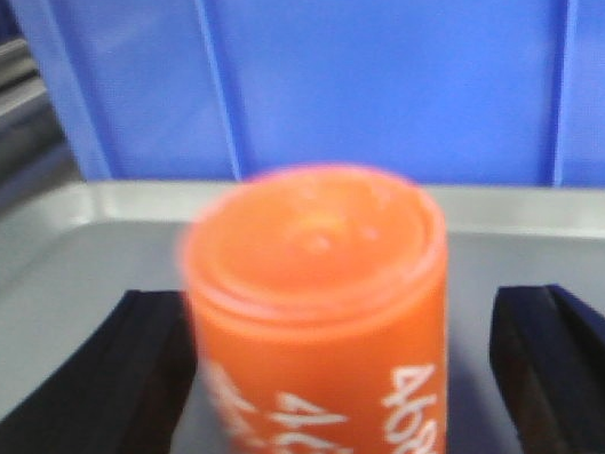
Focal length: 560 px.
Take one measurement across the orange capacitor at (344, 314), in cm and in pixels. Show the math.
True size ≈ 4.1 cm
Endpoints: (191, 314), (445, 314)
Size in pixels = 445 - 191 = 254 px
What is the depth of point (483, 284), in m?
0.20
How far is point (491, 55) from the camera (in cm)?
21.5
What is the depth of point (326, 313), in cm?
8.2
